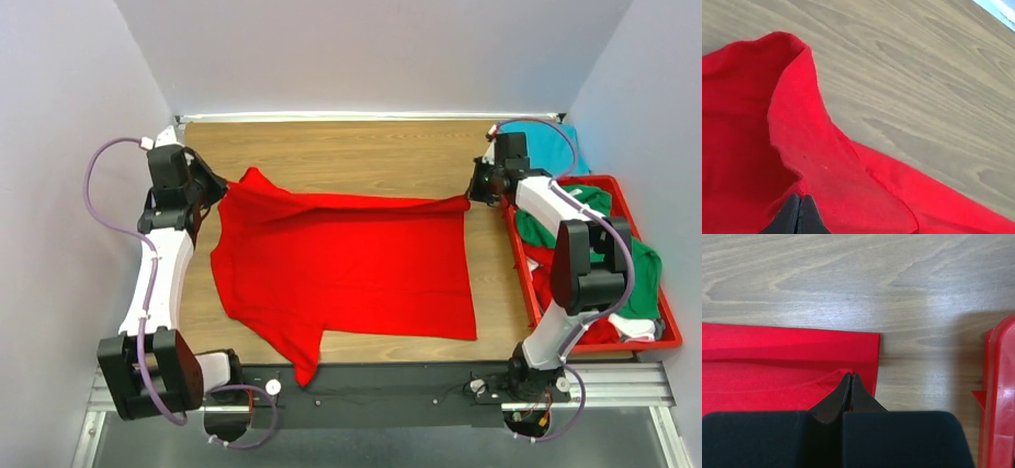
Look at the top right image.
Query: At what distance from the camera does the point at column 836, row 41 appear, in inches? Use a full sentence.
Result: The point at column 836, row 41 appears at a camera distance of 16.4 inches.
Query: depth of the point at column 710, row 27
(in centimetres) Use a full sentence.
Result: The range from the camera to the point at column 710, row 27 is 34.1 centimetres.
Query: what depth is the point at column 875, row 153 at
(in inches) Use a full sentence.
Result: The distance from the camera to the point at column 875, row 153 is 16.4 inches.
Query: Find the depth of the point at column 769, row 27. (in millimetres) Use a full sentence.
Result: The point at column 769, row 27 sits 375 millimetres from the camera.
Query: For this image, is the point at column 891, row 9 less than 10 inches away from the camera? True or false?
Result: false
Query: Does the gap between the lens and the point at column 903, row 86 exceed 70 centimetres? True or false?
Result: false
